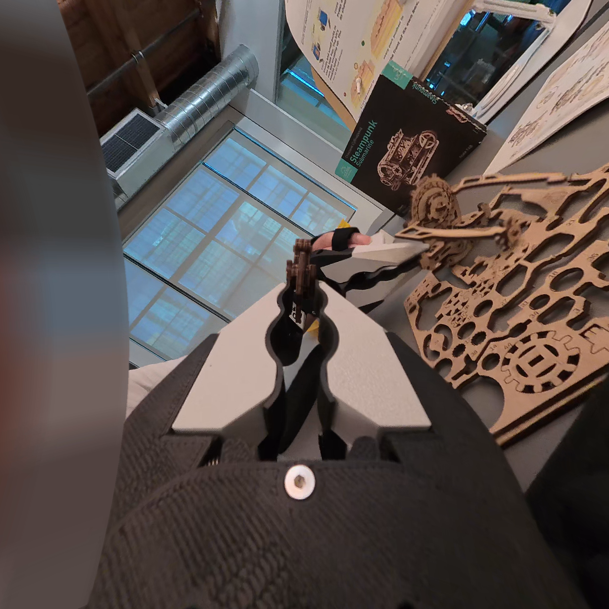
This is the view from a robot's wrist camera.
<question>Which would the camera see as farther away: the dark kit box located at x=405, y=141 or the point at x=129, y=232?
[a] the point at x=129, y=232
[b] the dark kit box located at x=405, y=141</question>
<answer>a</answer>
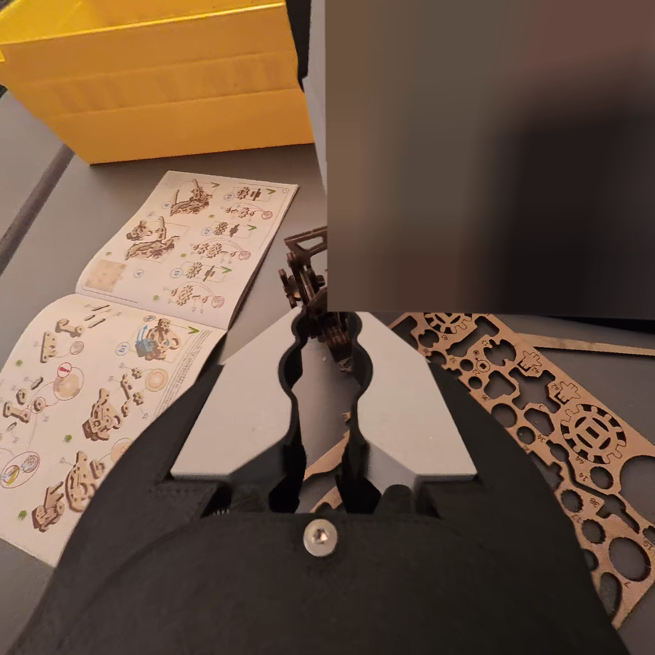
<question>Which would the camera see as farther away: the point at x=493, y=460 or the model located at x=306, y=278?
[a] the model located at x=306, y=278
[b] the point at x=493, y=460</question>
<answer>a</answer>
